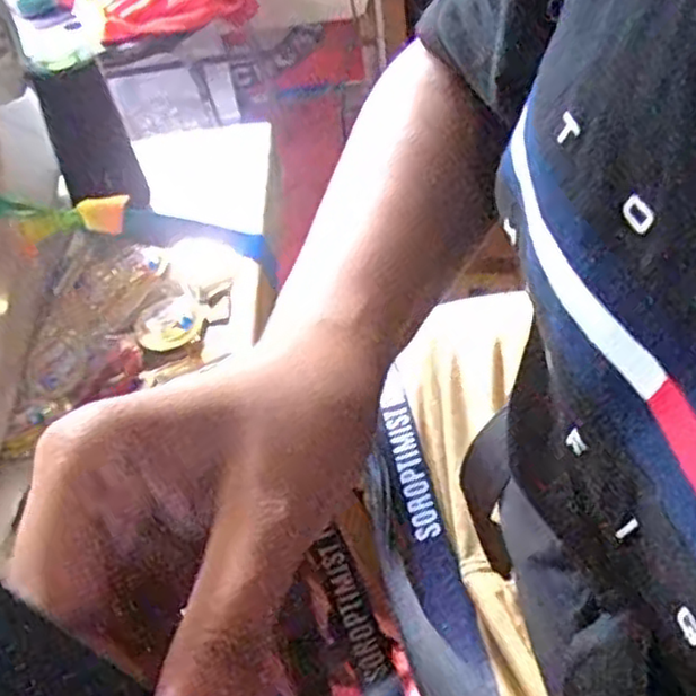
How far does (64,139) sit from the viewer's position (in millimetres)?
492

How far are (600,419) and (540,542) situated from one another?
12.7cm

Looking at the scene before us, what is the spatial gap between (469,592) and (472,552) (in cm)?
2.2

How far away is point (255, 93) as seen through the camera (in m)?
1.740

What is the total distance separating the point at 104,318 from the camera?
44.2 cm

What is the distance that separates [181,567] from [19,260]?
0.269m

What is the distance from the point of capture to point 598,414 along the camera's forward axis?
0.743 ft

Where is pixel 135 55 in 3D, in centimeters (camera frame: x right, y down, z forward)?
(-33.0, -45.5, 122.6)

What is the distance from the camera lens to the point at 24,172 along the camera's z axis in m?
0.487

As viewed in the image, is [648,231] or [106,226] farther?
[106,226]

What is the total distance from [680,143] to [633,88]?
0.74 inches

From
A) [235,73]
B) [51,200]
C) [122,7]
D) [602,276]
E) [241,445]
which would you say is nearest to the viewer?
[241,445]

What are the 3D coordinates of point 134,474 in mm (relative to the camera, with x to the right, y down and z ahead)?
(-48, 28, 181)

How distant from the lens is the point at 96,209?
1.411 ft

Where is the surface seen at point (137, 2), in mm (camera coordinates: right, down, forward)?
(-330, -540, 1229)

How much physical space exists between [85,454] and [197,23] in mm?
1216

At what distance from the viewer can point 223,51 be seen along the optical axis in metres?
1.635

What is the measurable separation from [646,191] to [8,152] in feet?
1.291

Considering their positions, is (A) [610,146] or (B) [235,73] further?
(B) [235,73]

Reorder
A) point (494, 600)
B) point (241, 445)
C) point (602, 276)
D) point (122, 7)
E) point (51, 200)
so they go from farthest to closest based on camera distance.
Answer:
point (122, 7)
point (51, 200)
point (494, 600)
point (602, 276)
point (241, 445)

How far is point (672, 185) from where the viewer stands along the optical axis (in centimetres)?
19.7

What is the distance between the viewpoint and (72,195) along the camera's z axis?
0.523 m
